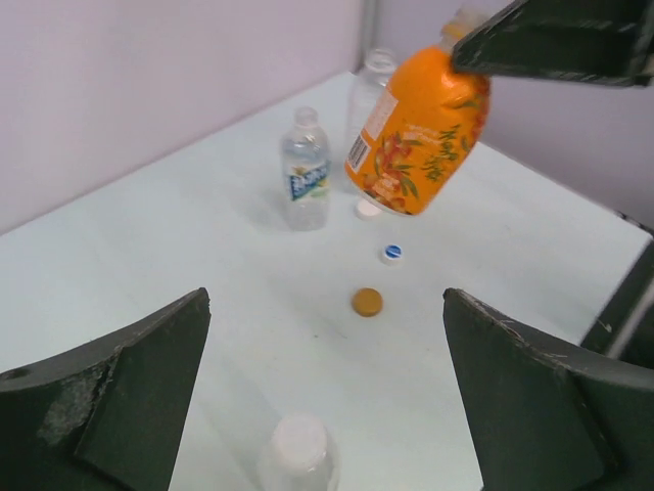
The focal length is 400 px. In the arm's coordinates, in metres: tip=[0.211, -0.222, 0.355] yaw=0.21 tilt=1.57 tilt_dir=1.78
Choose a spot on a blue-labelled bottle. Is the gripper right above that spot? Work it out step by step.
Blue-labelled bottle: at (306, 170)
Where the gripper would land: (321, 476)
Gap right in the picture ≈ -0.025 m
Gap up in the picture ≈ 0.342 m
Picture right, in the arm's axes = (cos(yaw), sin(yaw)) = (cos(0.21), sin(0.21)) = (0.978, 0.208)
Picture up, in the arm's axes = (-sin(yaw), cos(yaw)) = (-0.208, 0.978)
Move = gap right * picture right + gap up * picture up = -0.025 * (0.978, 0.208) + 0.342 * (-0.208, 0.978) = (-0.096, 0.329) m
New position = tip + move = (0.211, -0.222) + (-0.096, 0.329) = (0.115, 0.107) m
Distance to move = sqrt((-0.096)^2 + 0.329^2) = 0.343 m
Lined up (within 0.02 m)? 0.343 >= 0.02, so no
